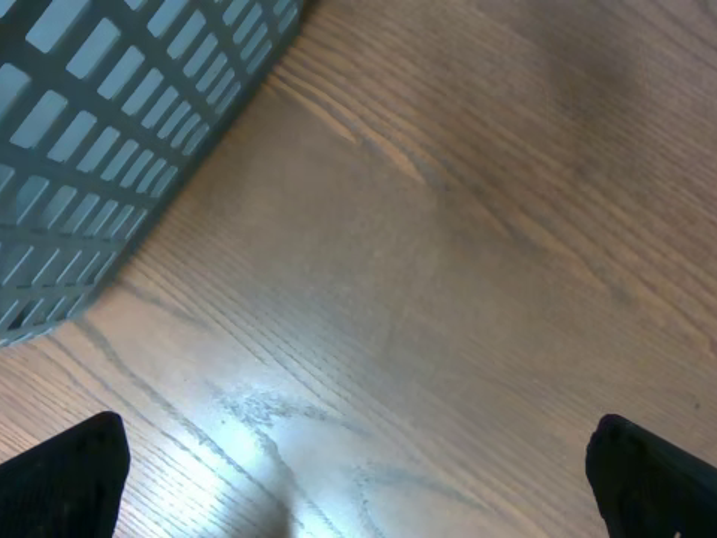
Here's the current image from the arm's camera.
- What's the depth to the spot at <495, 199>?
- approx. 37.0 centimetres
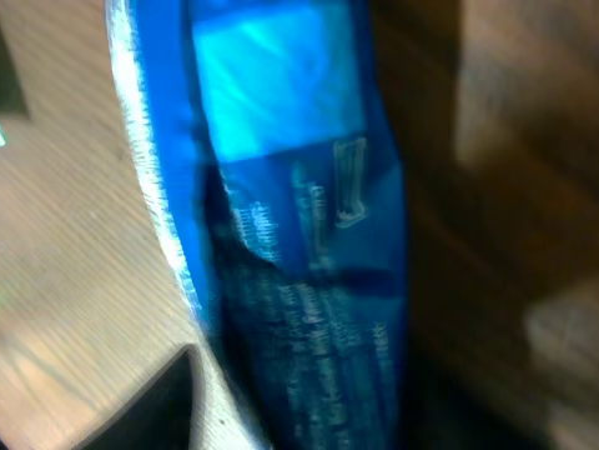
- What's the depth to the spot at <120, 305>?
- approx. 15.1 centimetres
